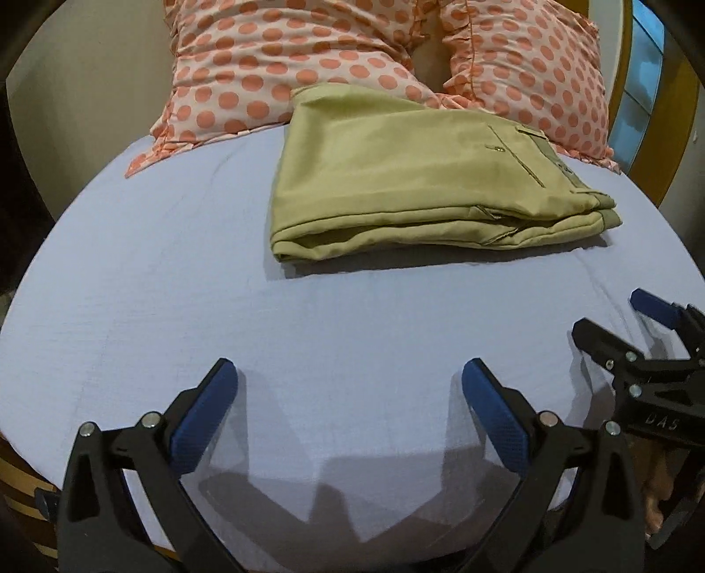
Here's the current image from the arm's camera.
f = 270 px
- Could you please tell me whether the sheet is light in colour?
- Yes, the sheet is light in colour.
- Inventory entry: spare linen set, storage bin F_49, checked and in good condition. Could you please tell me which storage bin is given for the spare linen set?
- The spare linen set is in storage bin F_49.
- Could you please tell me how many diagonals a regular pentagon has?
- Five diagonals
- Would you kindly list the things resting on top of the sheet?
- Dotted pillows and a folded olive-green garment are resting on the sheet.
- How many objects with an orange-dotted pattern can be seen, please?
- There are two objects with an orange-dotted pattern.
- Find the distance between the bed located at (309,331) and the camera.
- Close to 12.8 centimeters.
